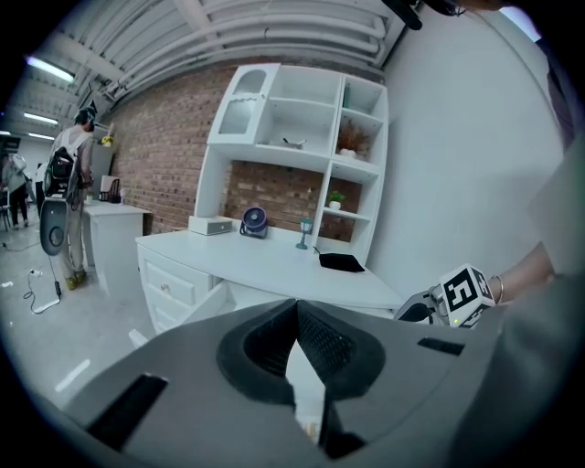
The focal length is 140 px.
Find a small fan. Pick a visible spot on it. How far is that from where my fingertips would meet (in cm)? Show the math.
Where the fingertips would meet: at (303, 296), depth ≈ 11.0 cm
Small fan: at (255, 221), depth ≈ 82.3 cm
Ahead = object depth − fingertip depth = 82.3 − 11.0 = 71.3 cm
Right of the fingertips ≈ -24.6 cm
Down from the fingertips ≈ -12.0 cm
Straight-line distance = √(ahead² + right² + down²) = √(71.3² + (-24.6)² + (-12.0)²) = 76.4 cm
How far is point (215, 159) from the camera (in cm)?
74.1
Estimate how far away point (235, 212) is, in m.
1.001
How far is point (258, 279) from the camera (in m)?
0.377
